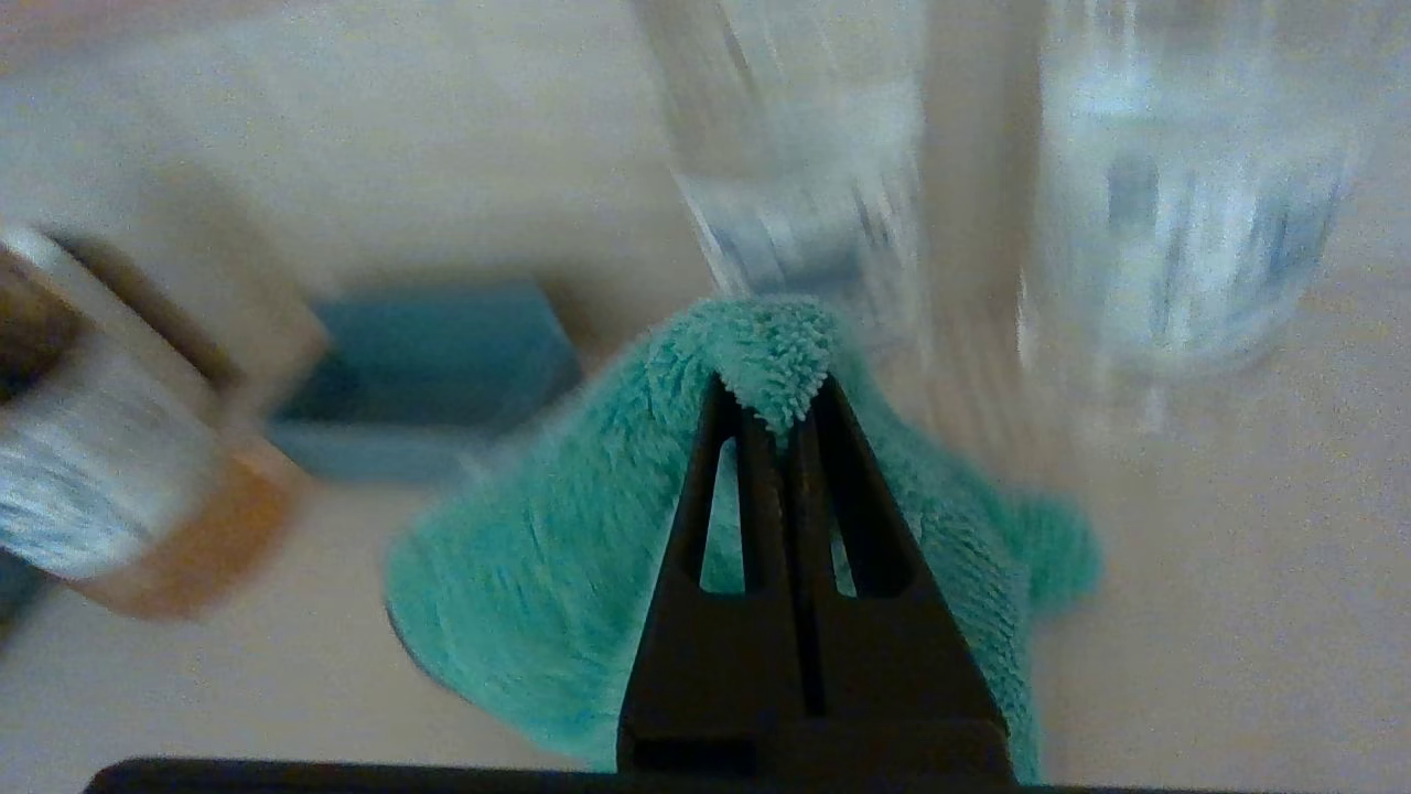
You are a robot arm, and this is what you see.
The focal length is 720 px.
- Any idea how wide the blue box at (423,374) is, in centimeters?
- 6.7 cm
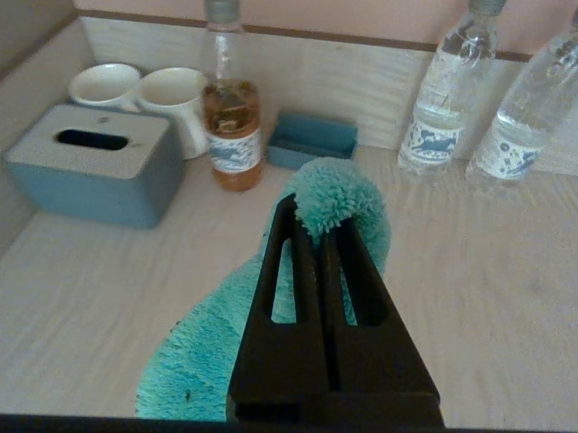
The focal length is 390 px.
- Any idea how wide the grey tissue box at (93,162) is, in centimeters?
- 13.6 cm
